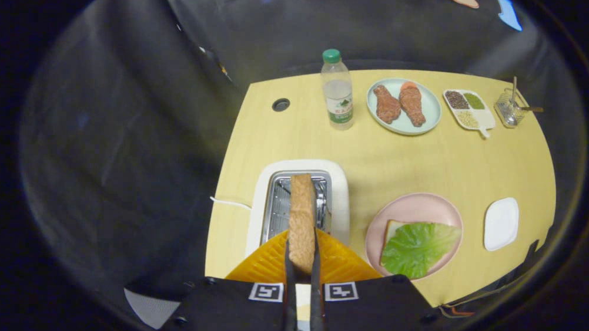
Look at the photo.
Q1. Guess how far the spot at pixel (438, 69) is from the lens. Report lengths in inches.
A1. 21.0 inches

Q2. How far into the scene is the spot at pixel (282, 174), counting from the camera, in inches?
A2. 10.6 inches

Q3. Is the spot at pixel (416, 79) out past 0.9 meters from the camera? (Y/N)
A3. N

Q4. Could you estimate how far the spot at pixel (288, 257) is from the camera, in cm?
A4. 10.3 centimeters

